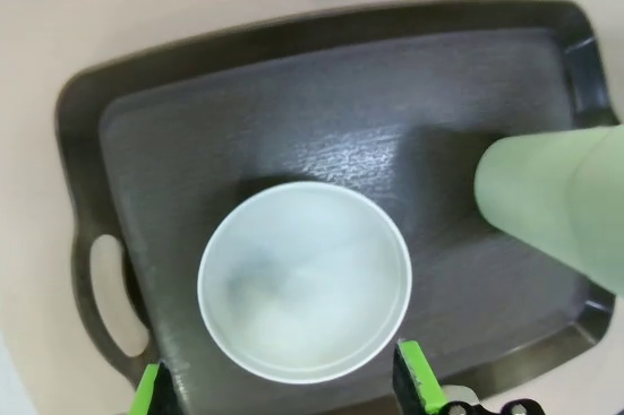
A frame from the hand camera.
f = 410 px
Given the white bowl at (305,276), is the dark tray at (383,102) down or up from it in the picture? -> up
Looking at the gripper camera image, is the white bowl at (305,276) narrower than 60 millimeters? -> No
